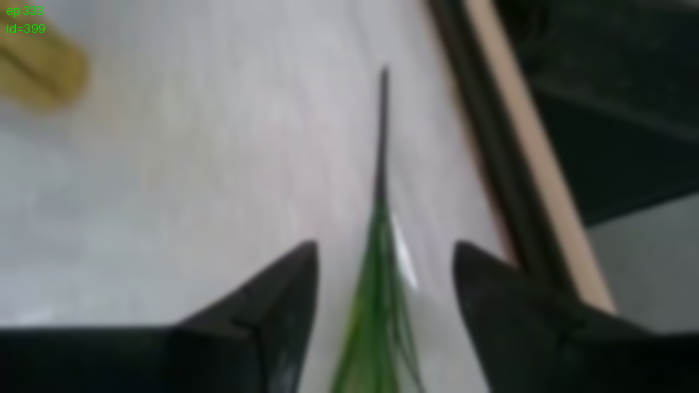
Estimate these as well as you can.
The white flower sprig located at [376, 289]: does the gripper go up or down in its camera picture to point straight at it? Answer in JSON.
{"estimate": "down"}
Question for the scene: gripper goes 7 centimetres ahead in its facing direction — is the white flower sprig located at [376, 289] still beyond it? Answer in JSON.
{"estimate": true}
